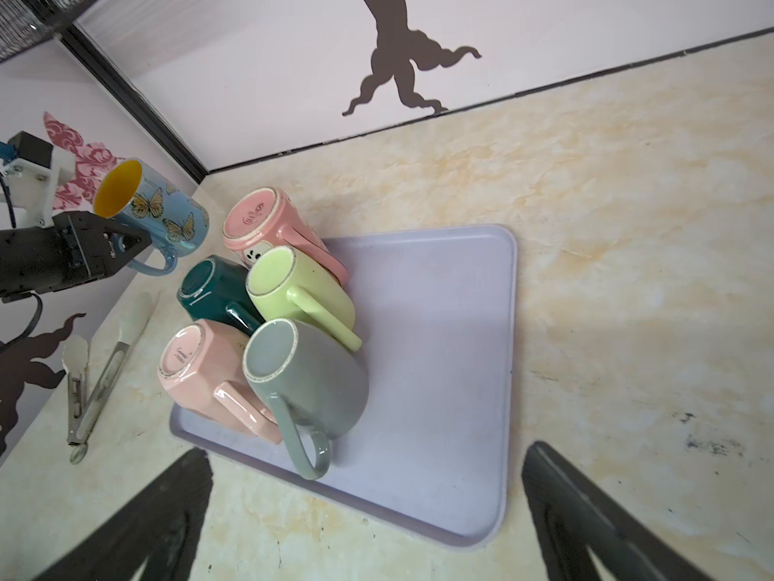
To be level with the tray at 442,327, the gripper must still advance 207 mm.
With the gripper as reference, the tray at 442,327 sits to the right.
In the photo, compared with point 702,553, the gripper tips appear higher.
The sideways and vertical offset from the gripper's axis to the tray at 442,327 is 72 mm to the right and 96 mm down.
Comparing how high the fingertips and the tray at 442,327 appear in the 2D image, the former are lower.
